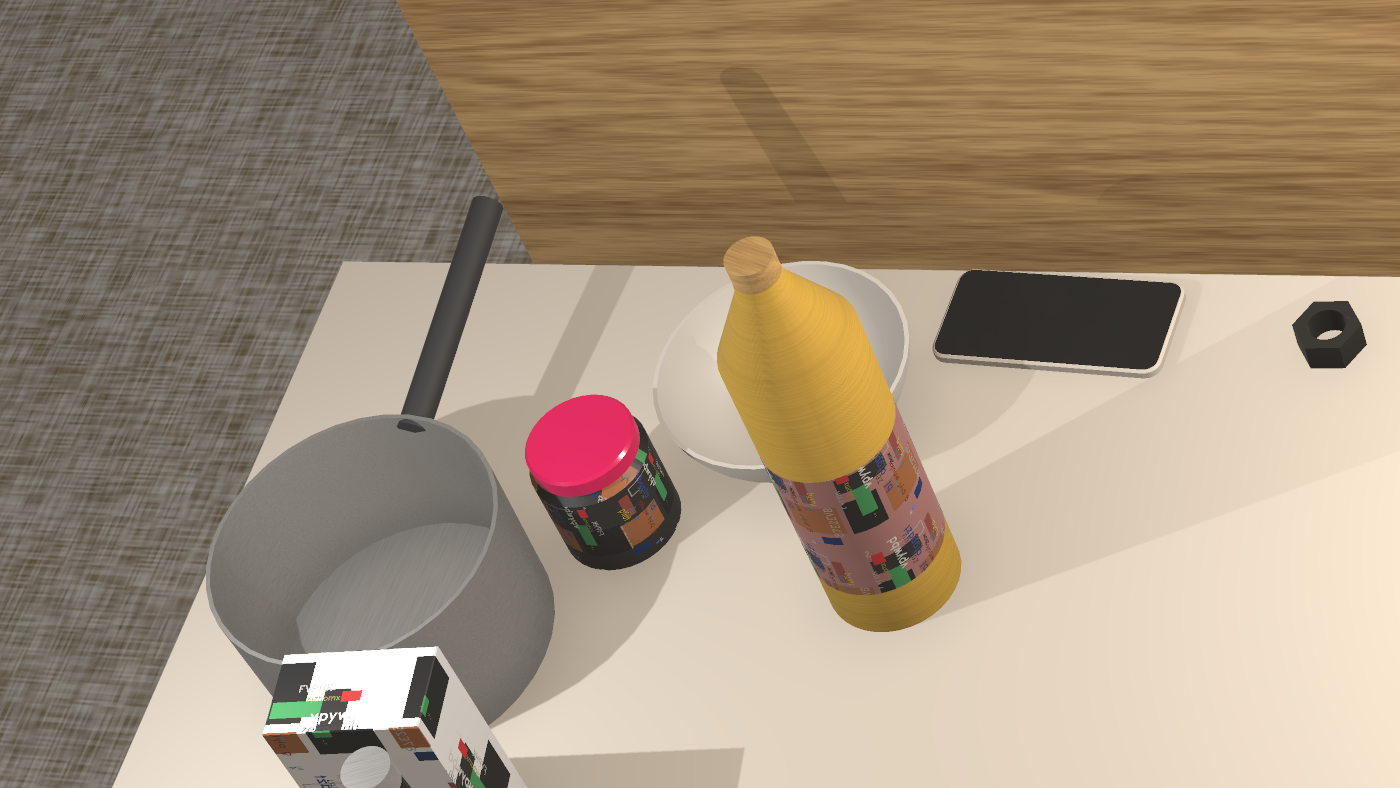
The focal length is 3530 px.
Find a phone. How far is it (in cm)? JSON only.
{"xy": [1060, 323], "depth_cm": 231.5}
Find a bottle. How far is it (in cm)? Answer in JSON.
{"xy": [834, 444], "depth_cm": 207.3}
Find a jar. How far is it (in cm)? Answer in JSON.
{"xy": [602, 482], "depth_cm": 224.5}
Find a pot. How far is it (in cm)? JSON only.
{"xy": [390, 534], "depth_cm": 238.7}
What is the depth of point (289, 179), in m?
3.94
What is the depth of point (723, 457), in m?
2.32
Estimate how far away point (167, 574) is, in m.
3.61
